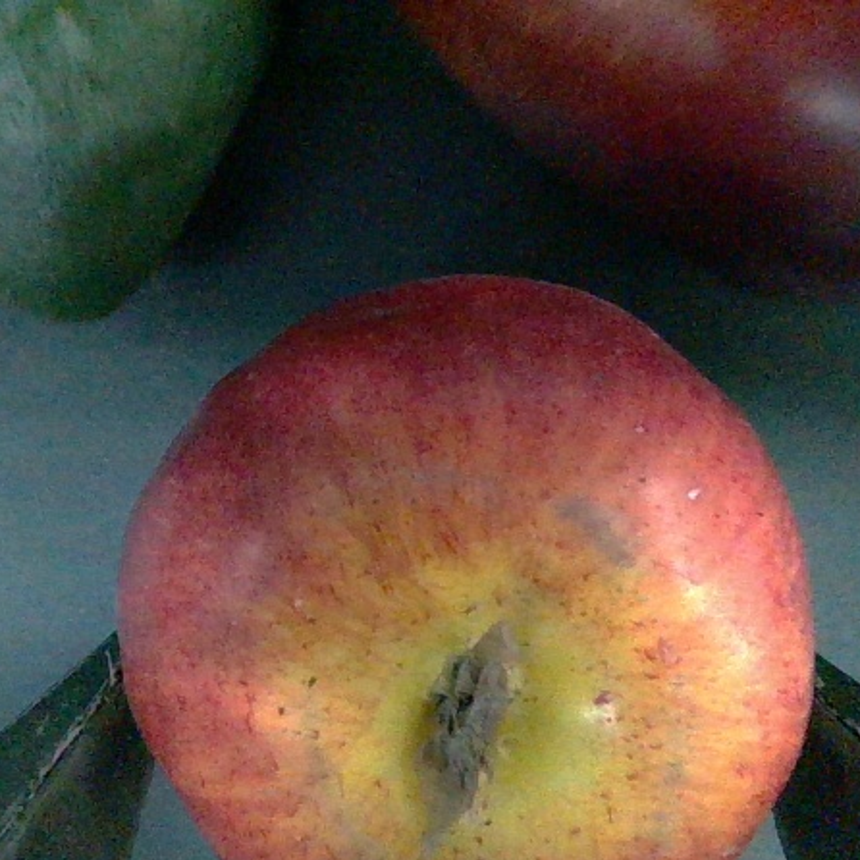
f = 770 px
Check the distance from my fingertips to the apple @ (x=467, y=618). 4.2cm
